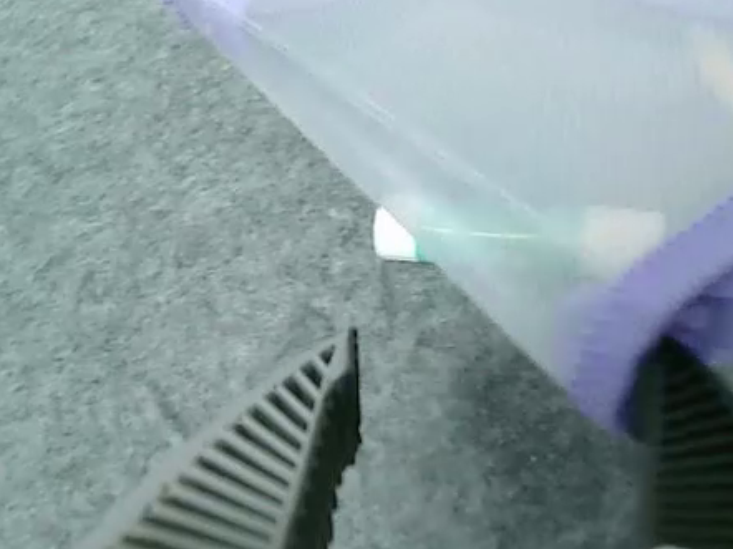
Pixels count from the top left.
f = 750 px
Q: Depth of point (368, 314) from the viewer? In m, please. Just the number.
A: 0.232
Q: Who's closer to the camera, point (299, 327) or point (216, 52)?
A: point (299, 327)
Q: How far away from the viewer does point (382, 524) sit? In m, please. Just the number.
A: 0.203
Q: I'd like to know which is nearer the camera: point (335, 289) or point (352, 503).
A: point (352, 503)
